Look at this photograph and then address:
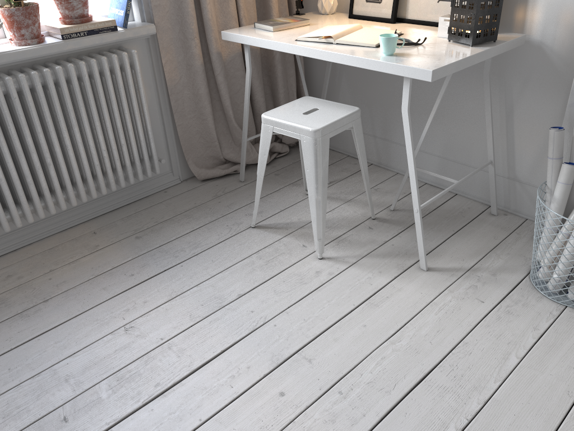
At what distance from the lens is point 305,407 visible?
4.66 feet

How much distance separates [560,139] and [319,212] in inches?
34.7

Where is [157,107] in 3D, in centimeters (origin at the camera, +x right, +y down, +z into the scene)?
(-64, -53, 247)

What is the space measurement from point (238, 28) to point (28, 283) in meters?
1.42

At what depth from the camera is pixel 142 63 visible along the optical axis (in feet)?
7.67

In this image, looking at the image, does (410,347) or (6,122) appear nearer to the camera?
(410,347)

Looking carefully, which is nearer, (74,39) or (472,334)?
(472,334)

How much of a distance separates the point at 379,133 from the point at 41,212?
1.69m

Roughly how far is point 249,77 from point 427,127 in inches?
32.7

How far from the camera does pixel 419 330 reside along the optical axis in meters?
1.66

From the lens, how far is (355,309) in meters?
1.76

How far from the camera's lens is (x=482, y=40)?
1780 mm

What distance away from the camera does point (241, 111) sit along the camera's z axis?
8.65ft

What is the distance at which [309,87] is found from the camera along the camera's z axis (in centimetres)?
293

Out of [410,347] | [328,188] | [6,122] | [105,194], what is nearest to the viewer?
[410,347]

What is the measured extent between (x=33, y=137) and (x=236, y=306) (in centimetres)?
112

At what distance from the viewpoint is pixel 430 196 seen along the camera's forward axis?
243cm

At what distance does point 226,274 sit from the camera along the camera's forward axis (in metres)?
1.97

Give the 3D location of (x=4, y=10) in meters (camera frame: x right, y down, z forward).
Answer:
(-1.05, -0.75, 1.85)

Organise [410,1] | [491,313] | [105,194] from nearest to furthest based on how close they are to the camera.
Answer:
[491,313] → [410,1] → [105,194]

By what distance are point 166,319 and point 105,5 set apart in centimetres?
146

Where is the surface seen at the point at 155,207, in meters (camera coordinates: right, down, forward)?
(-0.65, -0.03, 2.47)

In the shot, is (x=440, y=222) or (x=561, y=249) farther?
(x=440, y=222)
